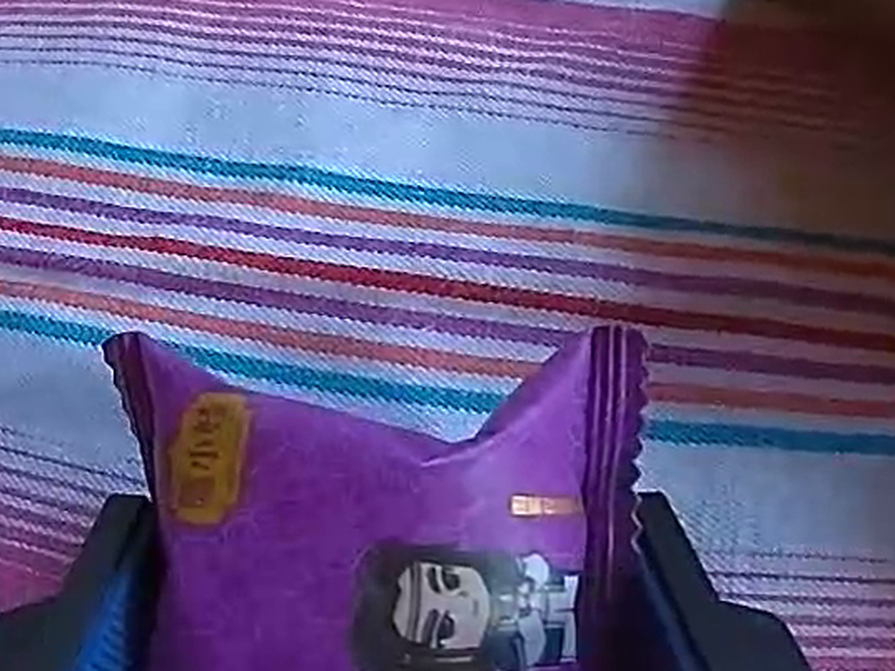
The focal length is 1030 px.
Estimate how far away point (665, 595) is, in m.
0.091
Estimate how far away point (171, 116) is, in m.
0.158
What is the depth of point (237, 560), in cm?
9.7
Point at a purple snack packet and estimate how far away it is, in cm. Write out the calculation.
Pixel: (381, 605)
Edge pixels: (161, 590), (615, 582)
Size in pixels = √((615 - 161)² + (590 - 582)²) = 454 px
Actual size ≈ 4.5 cm
Distance = focal length · actual size / size in pixels = 1030 · 4.5 / 454 = 10.2 cm
